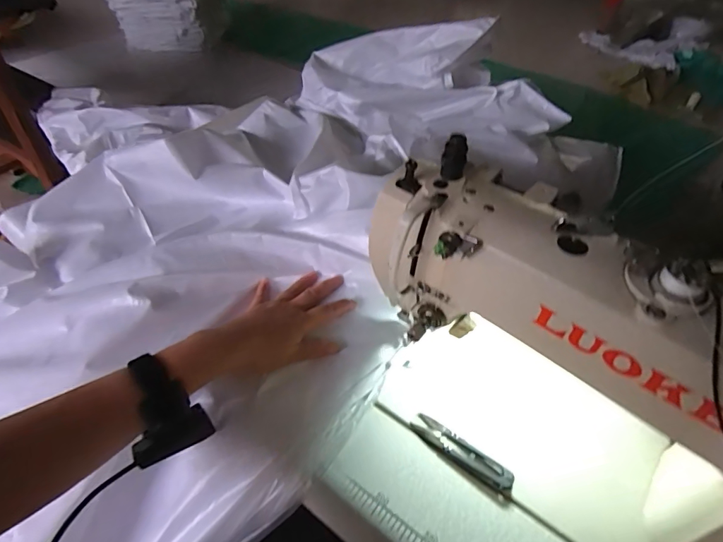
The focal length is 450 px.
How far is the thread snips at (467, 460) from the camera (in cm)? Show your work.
Edge pixels: (413, 419), (512, 488)
Physical size ≈ 11.5 cm
Size in pixels = √((512 − 413)² + (488 − 419)²) = 121 px
Depth = focal length × physical size / size in pixels = 450 × 11.5 / 121 = 42.8 cm
